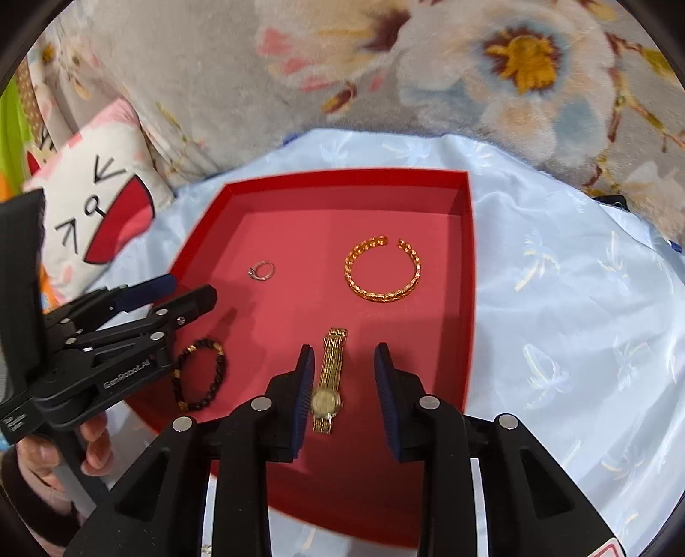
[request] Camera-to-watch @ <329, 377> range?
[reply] Approximately 17.0 centimeters
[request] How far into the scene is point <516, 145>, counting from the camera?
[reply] Approximately 19.6 centimeters
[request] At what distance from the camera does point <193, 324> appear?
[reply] Approximately 22.6 centimeters
